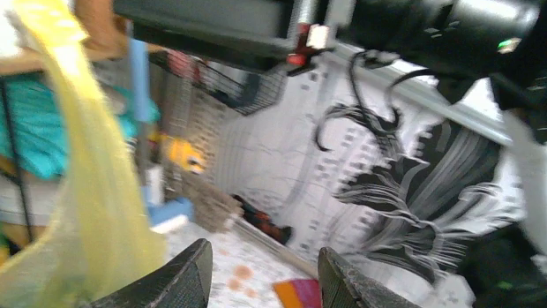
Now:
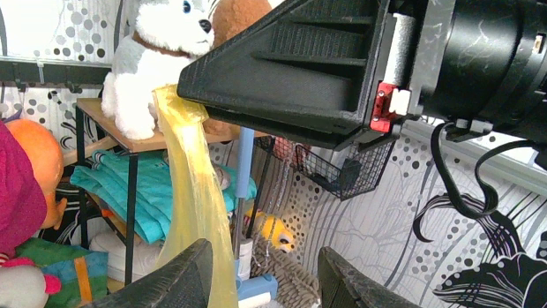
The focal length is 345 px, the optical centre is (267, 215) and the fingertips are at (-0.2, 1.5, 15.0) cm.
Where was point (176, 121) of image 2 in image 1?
[50, 40]
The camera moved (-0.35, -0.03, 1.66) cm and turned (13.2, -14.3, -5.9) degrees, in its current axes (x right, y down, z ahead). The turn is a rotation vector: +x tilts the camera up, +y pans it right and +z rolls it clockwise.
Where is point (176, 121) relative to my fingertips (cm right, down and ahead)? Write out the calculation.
In image 1: (50, 40)
Lens distortion: small, but the point shifts too little to triangulate reliably
Estimated depth ≈ 16.1 cm
Right of the camera = (x - centre x) × depth / focal length = (176 - 267) × 16.1 / 345 = -4.2 cm
Down from the camera = (y - centre y) × depth / focal length = (121 - 215) × 16.1 / 345 = -4.4 cm
From the fingertips = (right, down, depth) - fingertips = (-4.2, -4.4, 16.1) - (-0.2, 1.5, 15.0) = (-4.0, -5.9, 1.1) cm
Is that point where the fingertips would close? no
